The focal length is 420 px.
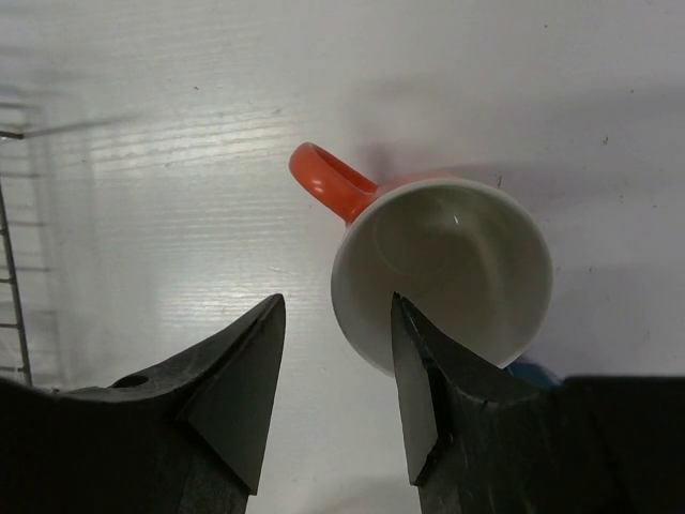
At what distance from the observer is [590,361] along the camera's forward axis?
0.271 m

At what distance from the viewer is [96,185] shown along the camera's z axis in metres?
0.257

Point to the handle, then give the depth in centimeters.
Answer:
(325,183), 16.3 centimeters

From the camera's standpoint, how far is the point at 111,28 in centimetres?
23.3

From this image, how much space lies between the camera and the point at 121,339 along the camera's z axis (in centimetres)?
28.5

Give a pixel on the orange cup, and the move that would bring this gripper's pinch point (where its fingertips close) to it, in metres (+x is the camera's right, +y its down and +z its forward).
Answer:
[445,268], offset (0.061, -0.011, 0.097)

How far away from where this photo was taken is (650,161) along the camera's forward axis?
9.34 inches

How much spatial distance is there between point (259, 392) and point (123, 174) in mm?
203

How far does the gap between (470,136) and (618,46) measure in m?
0.089

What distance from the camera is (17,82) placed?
243mm

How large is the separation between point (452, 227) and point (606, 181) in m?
0.094

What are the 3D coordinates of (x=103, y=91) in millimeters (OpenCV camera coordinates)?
(-144, -95, 242)

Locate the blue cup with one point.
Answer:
[530,371]

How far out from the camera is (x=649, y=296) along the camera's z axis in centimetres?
25.7

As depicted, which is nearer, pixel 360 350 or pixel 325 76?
pixel 360 350

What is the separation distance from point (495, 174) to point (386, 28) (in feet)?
0.330

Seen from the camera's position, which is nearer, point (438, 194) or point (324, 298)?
point (438, 194)

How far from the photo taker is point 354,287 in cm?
17.8

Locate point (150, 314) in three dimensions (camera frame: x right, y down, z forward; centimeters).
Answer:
(-13.4, 3.9, 27.9)
